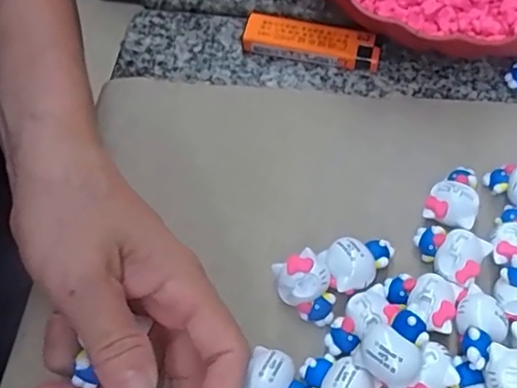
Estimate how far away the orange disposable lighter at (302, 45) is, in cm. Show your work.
Opposite edges: (243, 31), (379, 53)
Physical size: about 8.2 cm
Size in pixels = sqrt((379 - 243)^2 + (53 - 31)^2) = 138 px
Focal length: about 570 px
Distance = focal length * physical size / size in pixels = 570 * 8.2 / 138 = 33.9 cm
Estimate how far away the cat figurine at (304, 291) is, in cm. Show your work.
Opposite edges: (305, 248), (322, 324)
Physical size: about 3.6 cm
Size in pixels = sqrt((322 - 305)^2 + (324 - 248)^2) = 78 px
Distance = focal length * physical size / size in pixels = 570 * 3.6 / 78 = 26.3 cm
